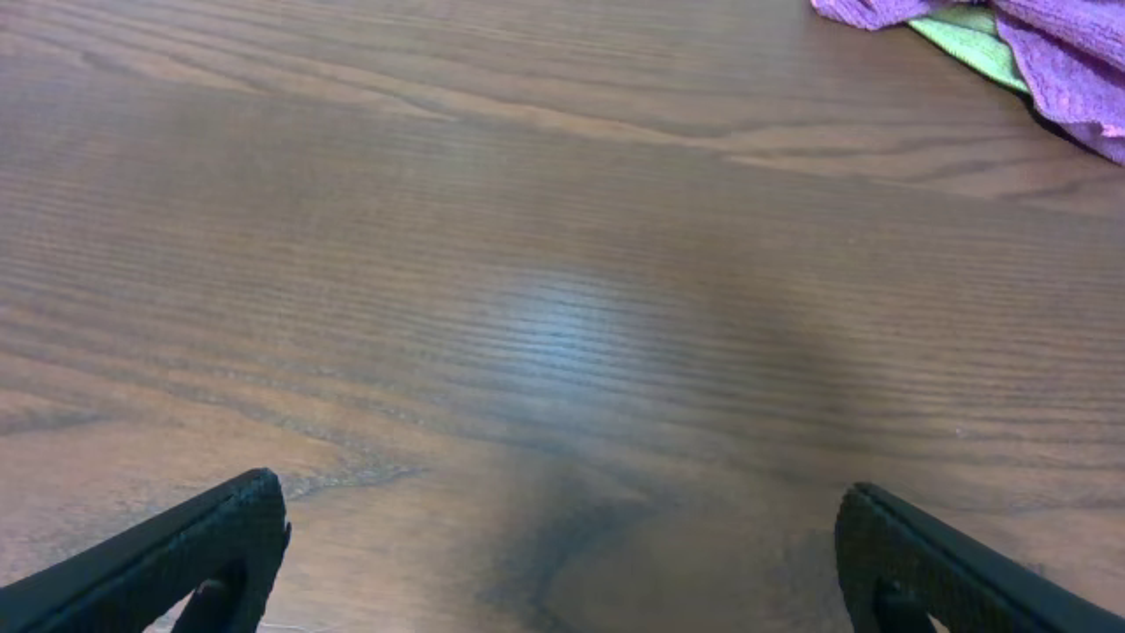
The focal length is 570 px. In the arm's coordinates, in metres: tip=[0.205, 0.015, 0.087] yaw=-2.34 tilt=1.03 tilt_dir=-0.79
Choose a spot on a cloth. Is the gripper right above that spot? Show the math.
Cloth: at (1064, 34)
Spot straight below the gripper: (545, 607)
Offset right in the picture ≈ 0.293 m
Offset up in the picture ≈ 0.298 m
Picture right, in the arm's axes = (cos(yaw), sin(yaw)) = (cos(-2.34), sin(-2.34)) = (-0.696, -0.718)
Picture up, in the arm's axes = (-sin(yaw), cos(yaw)) = (0.718, -0.696)
Move = offset right × picture right + offset up × picture up = 0.293 × (-0.696, -0.718) + 0.298 × (0.718, -0.696) = (0.010, -0.418) m
Goal = tip + move = (0.205, 0.015) + (0.010, -0.418) = (0.215, -0.403) m
Length of the move = √(0.010² + (-0.418)²) = 0.418 m
Lined up (within 0.02 m)? 0.418 ≥ 0.02, so no
